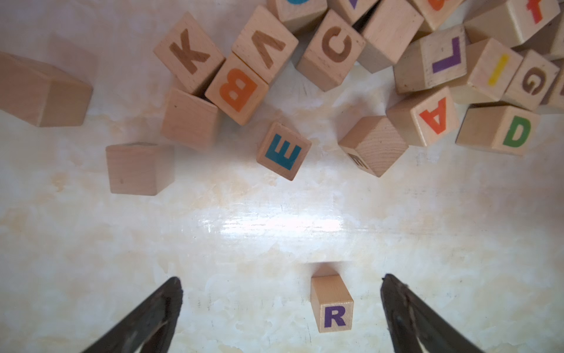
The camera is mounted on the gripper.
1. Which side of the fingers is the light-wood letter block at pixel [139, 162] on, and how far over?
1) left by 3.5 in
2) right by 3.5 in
1
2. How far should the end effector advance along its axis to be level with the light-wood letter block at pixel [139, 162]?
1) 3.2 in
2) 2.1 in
2
